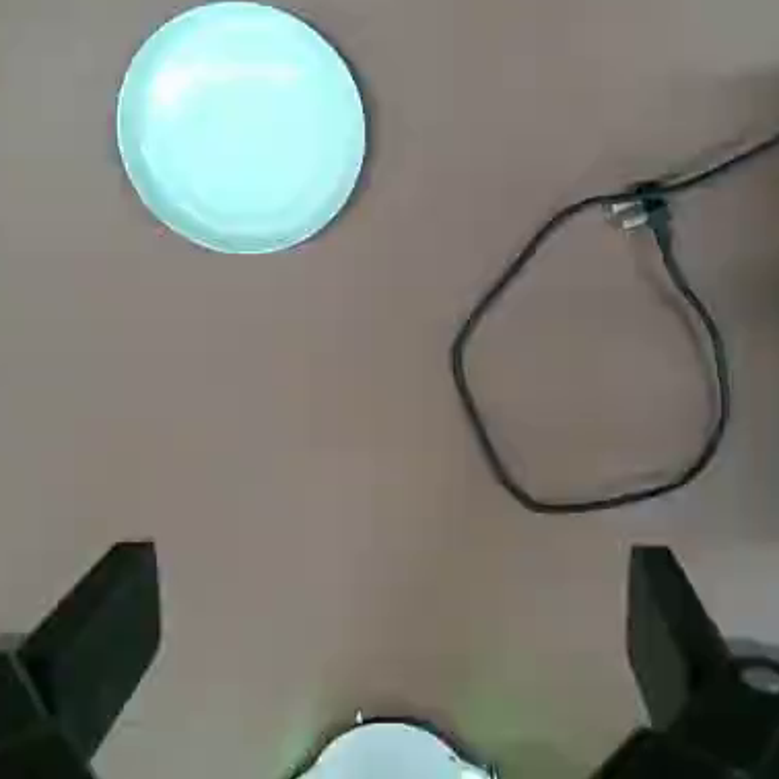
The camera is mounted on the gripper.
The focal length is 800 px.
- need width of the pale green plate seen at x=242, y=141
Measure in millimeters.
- 186 millimeters.
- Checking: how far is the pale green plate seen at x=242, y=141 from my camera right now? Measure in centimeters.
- 61.0 centimeters.
